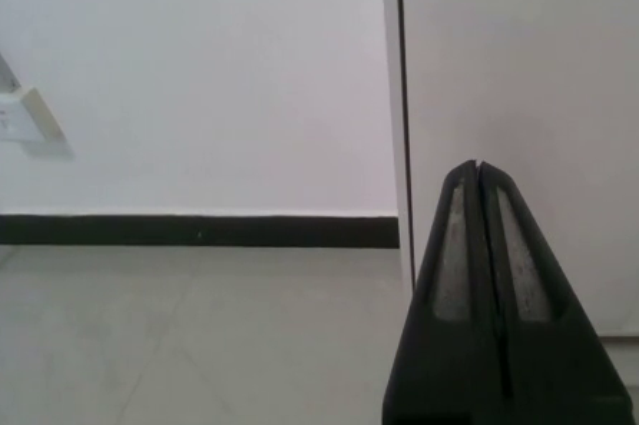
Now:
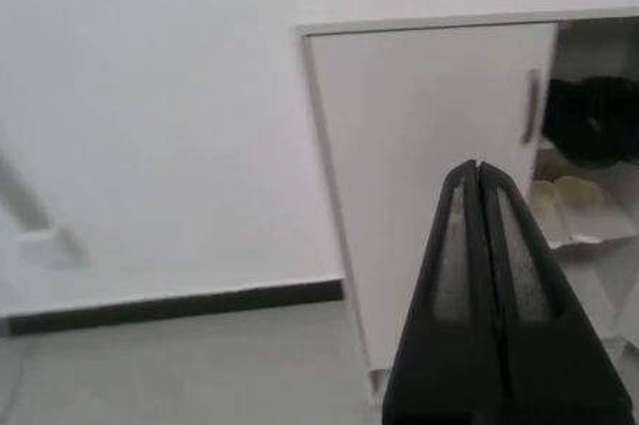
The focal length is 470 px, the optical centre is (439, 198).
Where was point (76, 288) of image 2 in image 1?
[56, 187]
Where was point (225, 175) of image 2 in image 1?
[243, 30]
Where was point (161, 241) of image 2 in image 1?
[157, 129]
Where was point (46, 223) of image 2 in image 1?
[11, 85]
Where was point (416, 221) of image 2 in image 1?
[541, 26]
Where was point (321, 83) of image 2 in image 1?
out of view
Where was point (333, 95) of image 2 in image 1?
out of view
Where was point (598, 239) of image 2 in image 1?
out of view
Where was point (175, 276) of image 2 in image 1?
[176, 186]
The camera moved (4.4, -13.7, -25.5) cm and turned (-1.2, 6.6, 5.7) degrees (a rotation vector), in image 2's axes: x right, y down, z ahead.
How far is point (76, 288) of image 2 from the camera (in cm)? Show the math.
In image 1: (56, 187)
Lens distortion: small
Corrected for the turn = (56, 187) rotated by (1.2, -6.6, -5.7) degrees = (-43, 221)
Parallax in x = -43 - 76 = -119 px
Pixels from centre = -43 - 439 = -482 px
Depth = (focal length × move right - pixels from centre × move ahead) / parallax = (470 × 4.4 - (-482) × (-25.5)) / (-119) = (2068 - 12291) / (-119) = -10223 / (-119) = 85.9 cm
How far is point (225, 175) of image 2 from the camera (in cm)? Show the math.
In image 1: (243, 30)
Lens distortion: small
Corrected for the turn = (243, 30) rotated by (1.2, -6.6, -5.7) degrees = (156, 33)
Parallax in y = 33 - 175 = -142 px
Pixels from centre = 33 - 198 = -165 px
Depth = (focal length × move down - pixels from centre × move ahead) / parallax = (470 × (-13.7) - (-165) × (-25.5)) / (-142) = (-6439 - 4207.5) / (-142) = -10646.5 / (-142) = 75.0 cm
